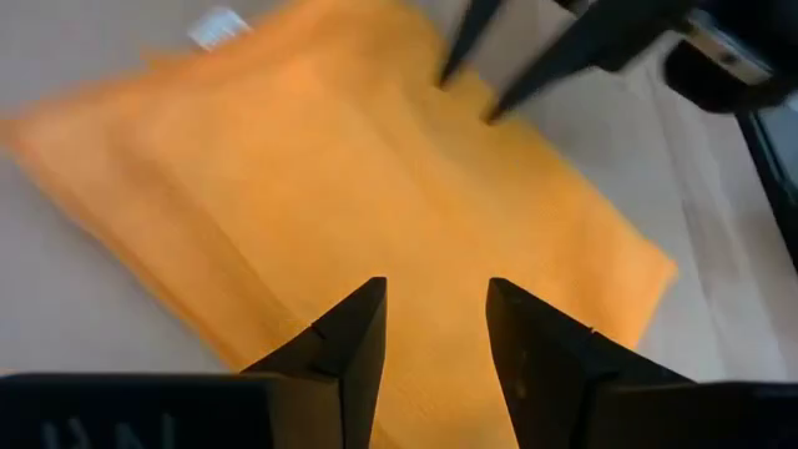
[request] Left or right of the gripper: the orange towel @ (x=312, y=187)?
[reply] left
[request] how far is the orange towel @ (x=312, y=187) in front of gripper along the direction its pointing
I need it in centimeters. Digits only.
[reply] 5
